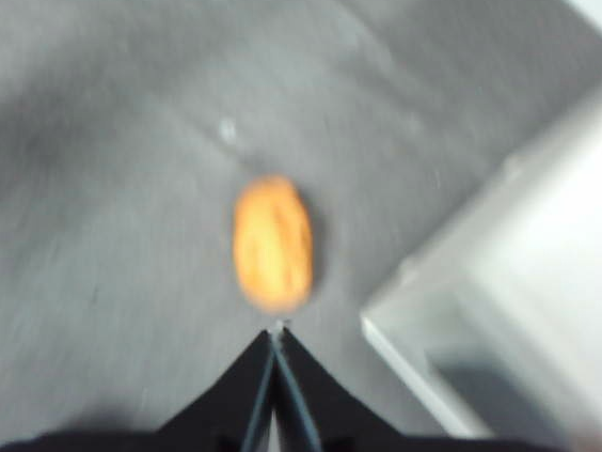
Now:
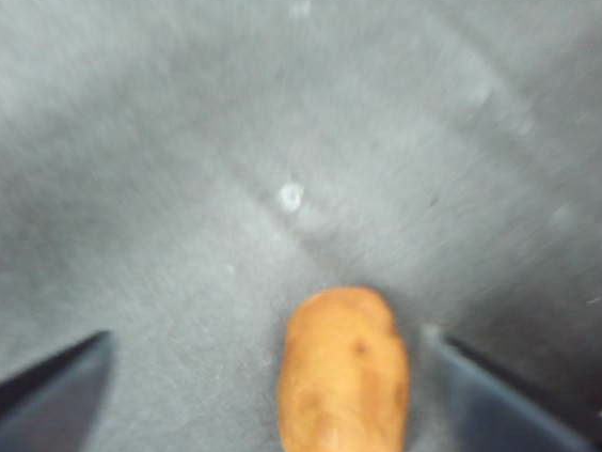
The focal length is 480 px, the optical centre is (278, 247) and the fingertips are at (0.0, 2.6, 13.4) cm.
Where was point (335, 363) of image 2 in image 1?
[265, 227]
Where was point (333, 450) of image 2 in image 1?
[268, 275]
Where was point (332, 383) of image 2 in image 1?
[263, 235]
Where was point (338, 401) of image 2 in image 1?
[267, 245]
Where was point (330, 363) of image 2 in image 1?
[261, 227]
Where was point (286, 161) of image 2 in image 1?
[221, 106]
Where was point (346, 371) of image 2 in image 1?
[271, 230]
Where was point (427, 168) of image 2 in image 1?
[320, 100]
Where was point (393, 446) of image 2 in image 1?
[303, 266]
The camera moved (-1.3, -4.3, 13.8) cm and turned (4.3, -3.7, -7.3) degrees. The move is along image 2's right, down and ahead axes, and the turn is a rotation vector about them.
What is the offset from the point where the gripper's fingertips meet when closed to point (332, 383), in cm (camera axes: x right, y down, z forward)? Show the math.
Match in image 1: (263, 235)
Lens distortion: small
Corrected for the turn = (263, 235) rotated by (-4.3, 3.7, 7.3) degrees = (293, 271)
Parallax in y = 271 − 383 = -112 px
Pixels from centre = 271 − 247 = 24 px
Depth = (focal length × move down − pixels from centre × move ahead) / parallax = (480 × (-4.3) − 24 × 13.8) / (-112) = (-2064 − 331.2) / (-112) = -2395.2 / (-112) = 21.4 cm
Right of the camera = (x − centre x) × depth / focal length = (332 − 278) × 21.4 / 480 = 2.4 cm
Down from the camera = (y − centre y) × depth / focal length = (383 − 247) × 21.4 / 480 = 6.1 cm
Offset = (right, down, depth) − fingertips = (2.4, 6.1, 21.4) − (0.0, 2.6, 13.4) = (2.4, 3.5, 8.0) cm
Between the fingers? no
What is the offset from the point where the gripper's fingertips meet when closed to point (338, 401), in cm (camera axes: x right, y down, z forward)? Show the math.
Match in image 1: (267, 245)
Lens distortion: small
Corrected for the turn = (267, 245) rotated by (-4.3, 3.7, 7.3) degrees = (296, 282)
Parallax in y = 282 − 401 = -119 px
Pixels from centre = 282 − 247 = 35 px
Depth = (focal length × move down − pixels from centre × move ahead) / parallax = (480 × (-4.3) − 35 × 13.8) / (-119) = (-2064 − 483) / (-119) = -2547 / (-119) = 21.4 cm
Right of the camera = (x − centre x) × depth / focal length = (338 − 278) × 21.4 / 480 = 2.7 cm
Down from the camera = (y − centre y) × depth / focal length = (401 − 247) × 21.4 / 480 = 6.9 cm
Offset = (right, down, depth) − fingertips = (2.7, 6.9, 21.4) − (0.0, 2.6, 13.4) = (2.7, 4.3, 8.0) cm
Between the fingers? no
